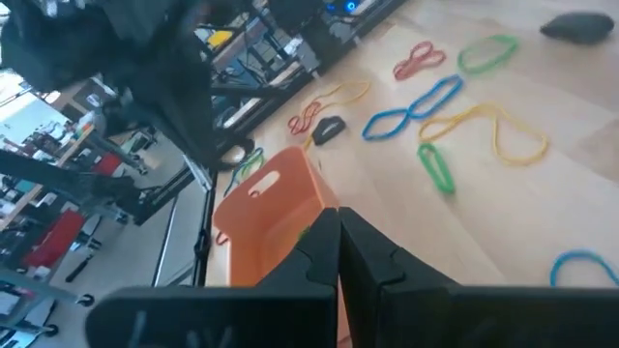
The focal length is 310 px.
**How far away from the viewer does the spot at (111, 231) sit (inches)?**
147.7

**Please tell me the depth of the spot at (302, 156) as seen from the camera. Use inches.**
14.3

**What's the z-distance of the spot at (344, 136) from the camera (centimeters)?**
46.4

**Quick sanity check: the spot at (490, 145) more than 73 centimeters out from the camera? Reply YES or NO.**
NO.

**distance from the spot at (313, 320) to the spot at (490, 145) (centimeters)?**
31.3

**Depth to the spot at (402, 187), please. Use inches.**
13.0

